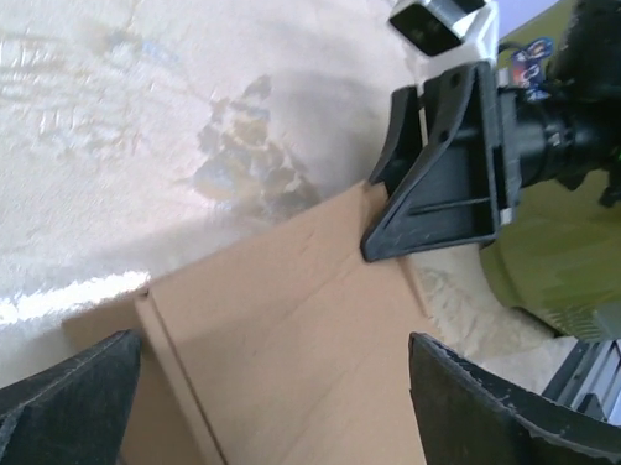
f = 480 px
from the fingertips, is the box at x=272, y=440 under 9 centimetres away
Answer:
Yes
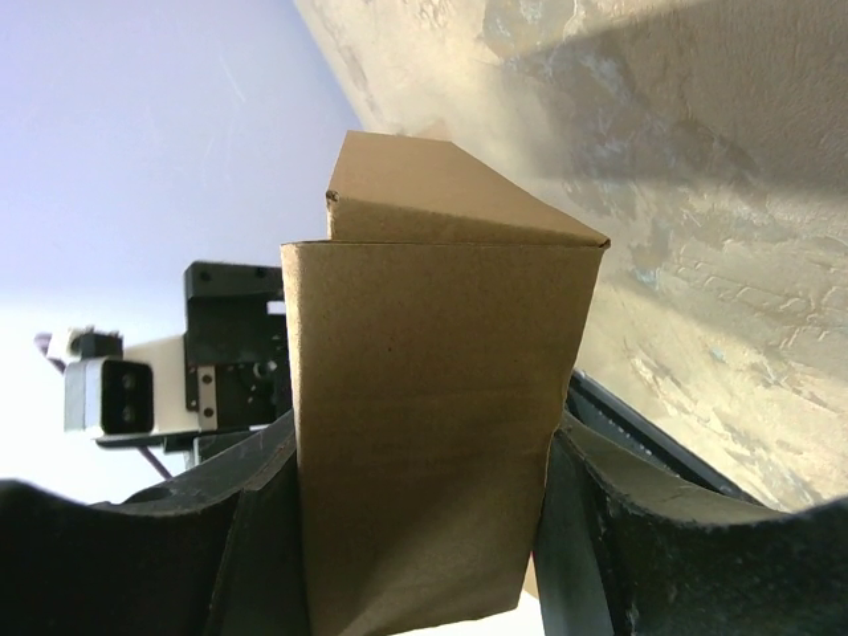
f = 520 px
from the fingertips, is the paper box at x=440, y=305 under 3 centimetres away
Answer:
No
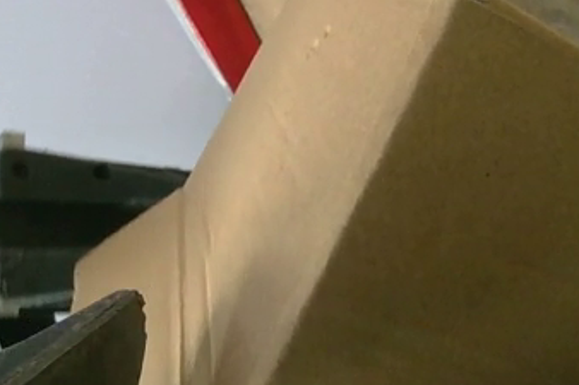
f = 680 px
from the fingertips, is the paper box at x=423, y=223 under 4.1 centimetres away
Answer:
No
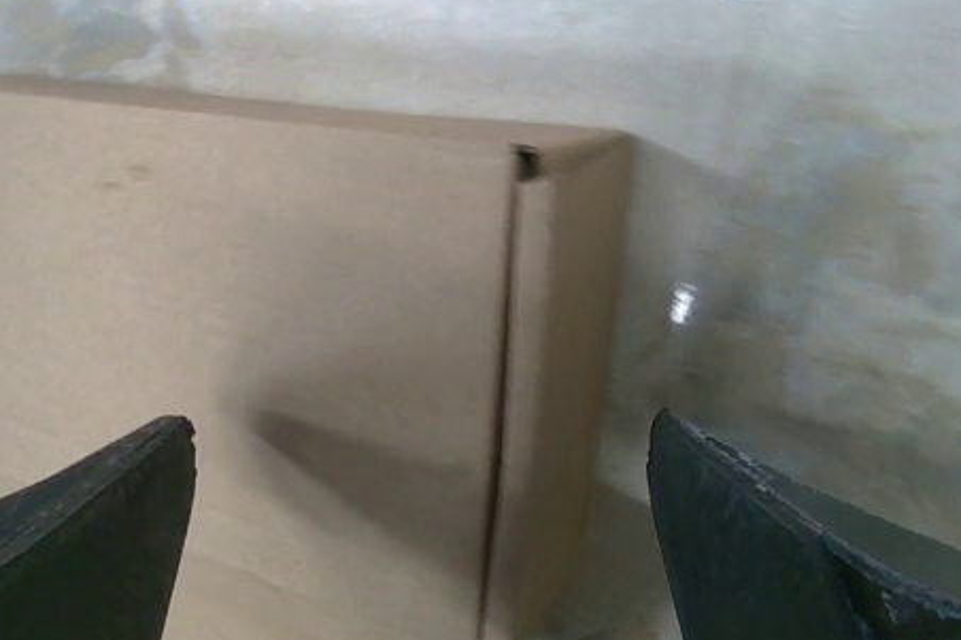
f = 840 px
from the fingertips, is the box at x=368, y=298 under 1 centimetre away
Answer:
No
